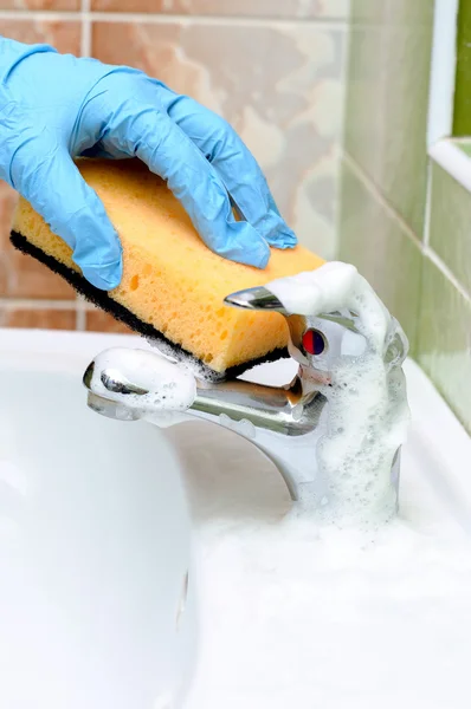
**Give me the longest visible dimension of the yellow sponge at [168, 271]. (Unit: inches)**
Around 5.3 inches, longest side.

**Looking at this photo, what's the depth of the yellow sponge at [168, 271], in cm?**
About 64.9 centimeters.

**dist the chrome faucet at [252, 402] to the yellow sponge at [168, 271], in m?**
Roughly 0.072 meters.

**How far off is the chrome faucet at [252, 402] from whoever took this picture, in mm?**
Somewhere near 626 millimeters.

